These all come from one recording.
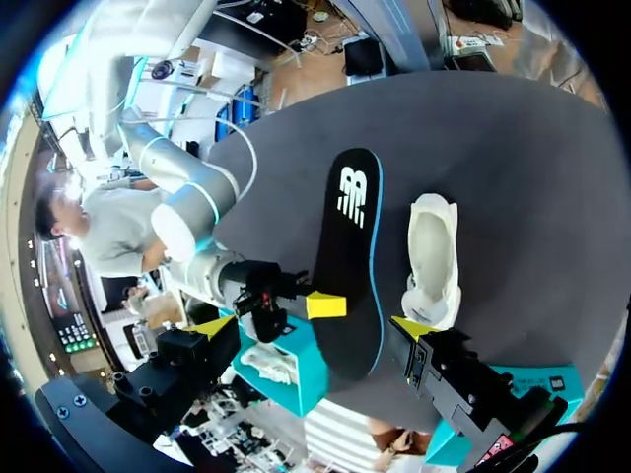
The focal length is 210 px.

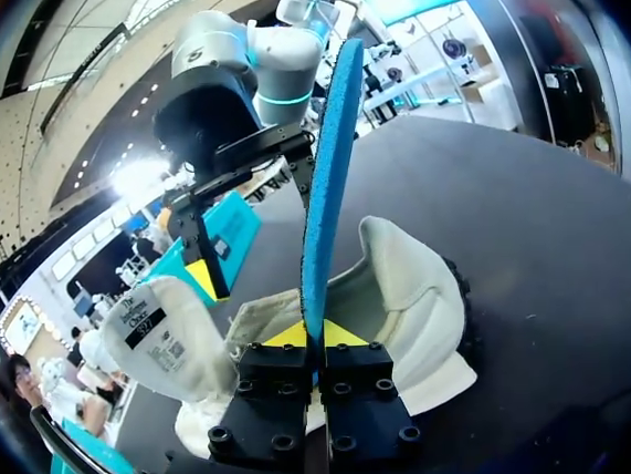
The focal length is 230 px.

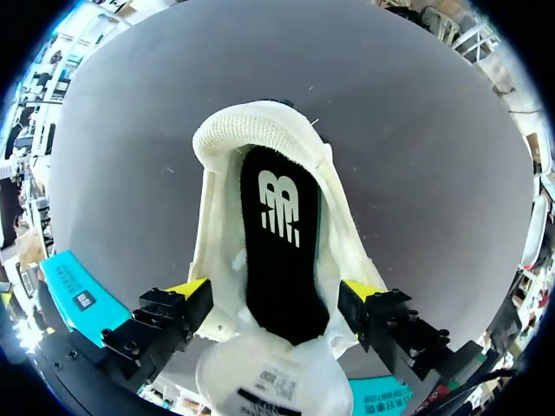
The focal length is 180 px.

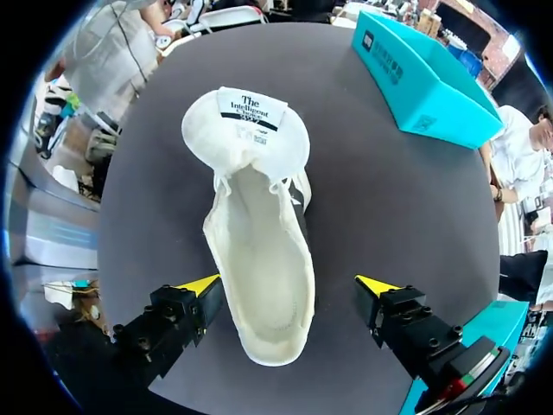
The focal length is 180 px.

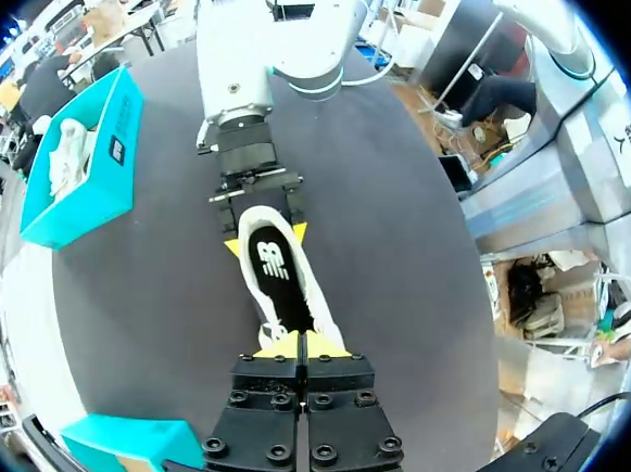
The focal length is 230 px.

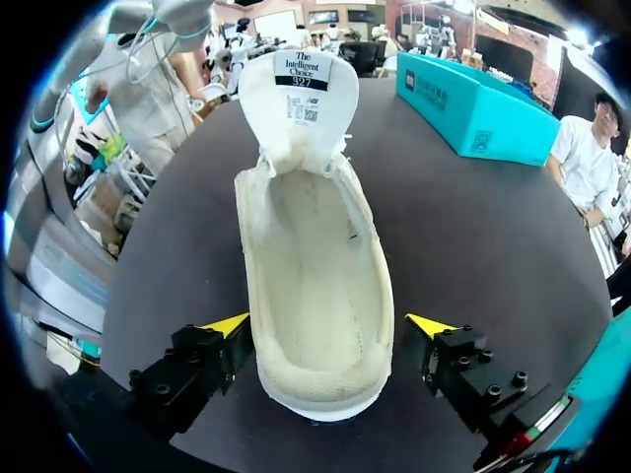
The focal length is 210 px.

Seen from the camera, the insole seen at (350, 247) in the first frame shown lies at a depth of 19.4 cm.
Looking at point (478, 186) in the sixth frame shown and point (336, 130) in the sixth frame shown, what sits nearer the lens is point (336, 130) in the sixth frame shown.
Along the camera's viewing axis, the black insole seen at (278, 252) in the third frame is 13.0 cm out.
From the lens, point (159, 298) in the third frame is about 6.6 cm away.
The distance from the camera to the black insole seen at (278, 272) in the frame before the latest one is 31.4 cm.
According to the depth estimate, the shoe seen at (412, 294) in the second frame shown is 9.9 cm from the camera.
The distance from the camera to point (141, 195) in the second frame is 491.4 cm.
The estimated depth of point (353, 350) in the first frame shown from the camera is 20.2 cm.
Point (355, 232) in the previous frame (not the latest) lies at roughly 37.9 cm from the camera.
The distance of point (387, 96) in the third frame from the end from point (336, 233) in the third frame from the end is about 30.6 cm.
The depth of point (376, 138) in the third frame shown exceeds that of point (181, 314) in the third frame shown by 8.9 cm.
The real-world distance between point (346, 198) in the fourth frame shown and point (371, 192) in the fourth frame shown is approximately 4.2 cm.
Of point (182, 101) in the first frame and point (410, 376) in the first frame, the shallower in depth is point (410, 376) in the first frame.
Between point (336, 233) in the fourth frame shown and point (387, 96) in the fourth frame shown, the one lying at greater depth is point (387, 96) in the fourth frame shown.
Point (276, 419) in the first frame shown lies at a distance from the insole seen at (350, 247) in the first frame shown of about 369.9 cm.
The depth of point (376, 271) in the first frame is 44.6 cm.
